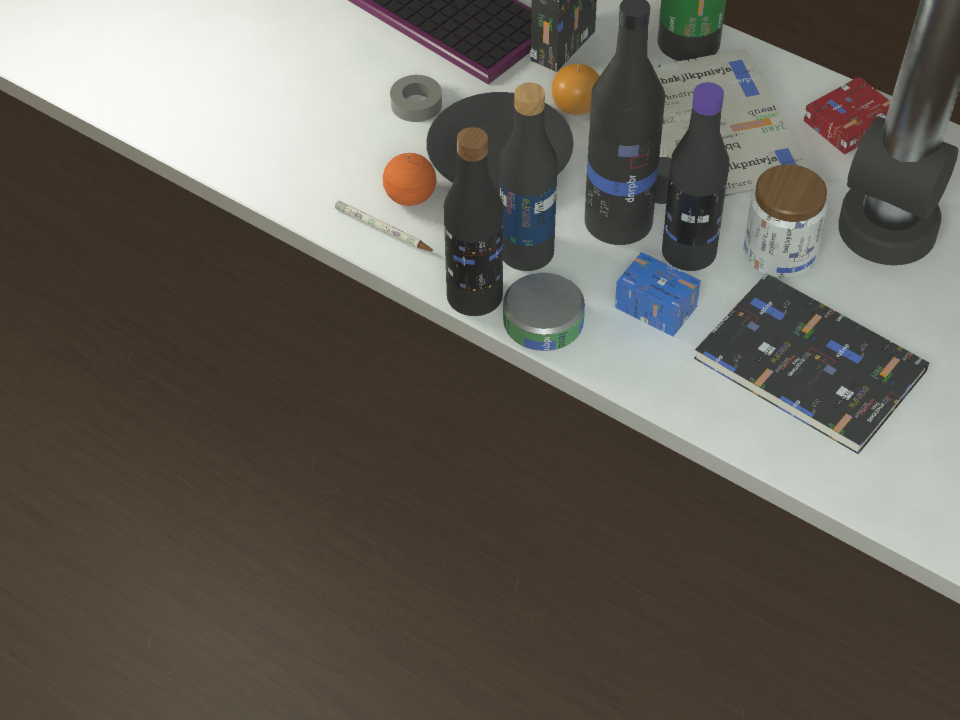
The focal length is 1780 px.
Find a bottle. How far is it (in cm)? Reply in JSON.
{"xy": [528, 184], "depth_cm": 181.6}
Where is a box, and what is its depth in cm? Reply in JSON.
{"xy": [657, 294], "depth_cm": 183.8}
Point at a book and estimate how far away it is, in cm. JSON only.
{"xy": [812, 362], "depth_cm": 181.7}
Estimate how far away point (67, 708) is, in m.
2.27
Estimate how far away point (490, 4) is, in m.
2.18
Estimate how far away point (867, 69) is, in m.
3.02
